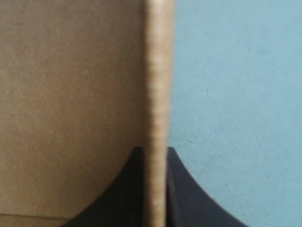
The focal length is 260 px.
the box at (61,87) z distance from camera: 0.18m
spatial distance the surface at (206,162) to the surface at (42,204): 0.22m
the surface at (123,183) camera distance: 0.09m
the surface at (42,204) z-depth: 0.20m
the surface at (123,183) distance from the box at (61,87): 0.11m
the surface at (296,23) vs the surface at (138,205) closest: The surface at (138,205)
